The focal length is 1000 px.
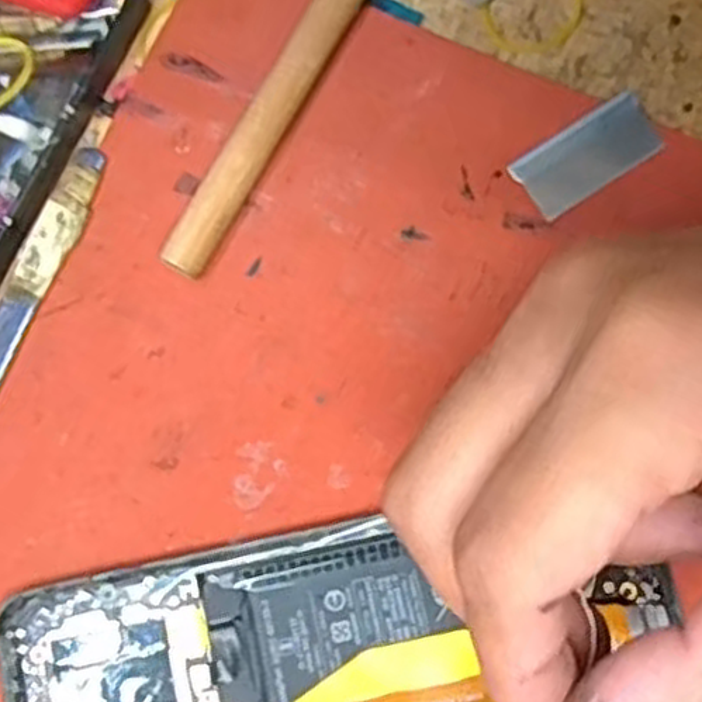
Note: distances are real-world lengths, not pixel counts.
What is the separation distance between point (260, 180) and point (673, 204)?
0.108 m

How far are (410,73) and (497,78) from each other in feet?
0.077

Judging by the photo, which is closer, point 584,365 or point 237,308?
point 584,365

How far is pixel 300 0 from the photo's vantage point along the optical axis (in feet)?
0.912

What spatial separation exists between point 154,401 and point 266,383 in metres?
0.029

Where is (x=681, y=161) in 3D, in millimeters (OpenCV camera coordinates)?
(86, -50, 262)

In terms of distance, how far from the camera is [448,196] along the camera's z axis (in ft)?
0.863

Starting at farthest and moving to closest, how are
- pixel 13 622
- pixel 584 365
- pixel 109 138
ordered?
pixel 109 138
pixel 13 622
pixel 584 365

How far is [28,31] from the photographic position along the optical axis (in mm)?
276

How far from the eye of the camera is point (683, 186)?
261 millimetres

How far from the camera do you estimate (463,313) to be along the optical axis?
0.843ft

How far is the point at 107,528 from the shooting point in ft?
0.823

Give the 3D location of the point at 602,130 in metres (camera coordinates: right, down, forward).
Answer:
(0.066, -0.058, 0.263)

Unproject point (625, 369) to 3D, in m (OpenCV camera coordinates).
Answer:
(0.041, 0.003, 0.150)

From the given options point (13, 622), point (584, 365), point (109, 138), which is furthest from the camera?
point (109, 138)

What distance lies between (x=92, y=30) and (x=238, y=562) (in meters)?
0.152

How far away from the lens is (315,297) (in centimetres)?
26.0

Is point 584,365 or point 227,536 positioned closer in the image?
point 584,365

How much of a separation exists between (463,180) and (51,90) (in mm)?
114

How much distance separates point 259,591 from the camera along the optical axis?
0.239 meters

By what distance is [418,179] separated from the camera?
0.264 metres

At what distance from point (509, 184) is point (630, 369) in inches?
4.80

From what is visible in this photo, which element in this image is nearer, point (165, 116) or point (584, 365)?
point (584, 365)
